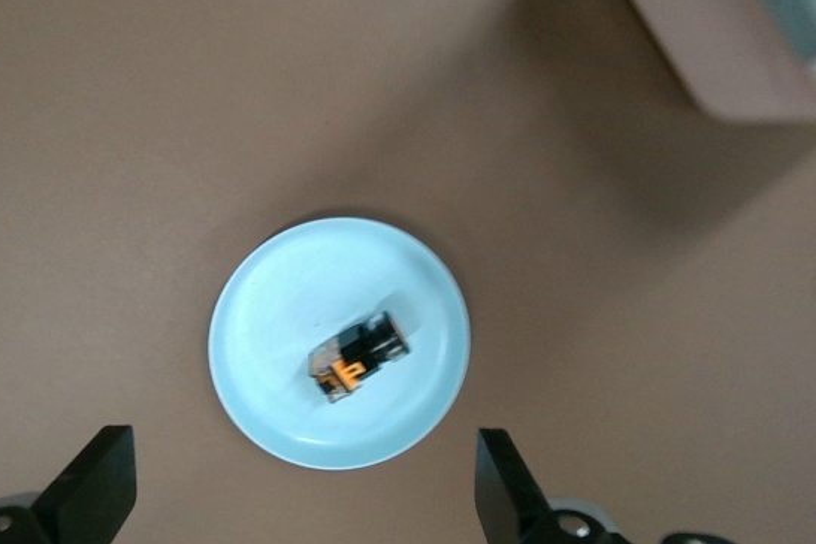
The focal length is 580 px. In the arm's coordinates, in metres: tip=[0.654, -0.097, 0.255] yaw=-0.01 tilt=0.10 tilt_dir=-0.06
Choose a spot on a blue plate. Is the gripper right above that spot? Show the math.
Blue plate: at (326, 272)
Going straight down, the gripper lands at: (294, 296)
Offset right in the image: about 0.023 m
Offset up in the image: about 0.016 m
Image right, in the arm's axes = (cos(yaw), sin(yaw)) = (cos(-0.01), sin(-0.01)) = (1.000, -0.010)
Image up, in the arm's axes = (-sin(yaw), cos(yaw)) = (0.010, 1.000)
Move = offset right * image right + offset up * image up = 0.023 * (1.000, -0.010) + 0.016 * (0.010, 1.000) = (0.023, 0.016) m
New position = tip + move = (0.654, -0.097) + (0.023, 0.016) = (0.677, -0.081) m
Distance to move = sqrt(0.023^2 + 0.016^2) = 0.028 m
Lined up (within 0.02 m)? 0.028 >= 0.02, so no
